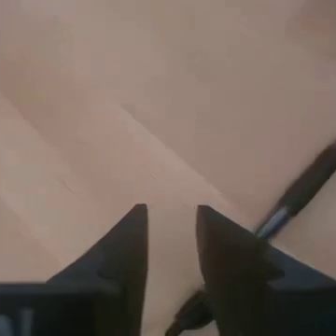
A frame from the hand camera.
the pen at pixel (309, 182) side-to-side offset ... 72 mm right.
the pen at pixel (309, 182) distance along gripper axis ... 48 mm.
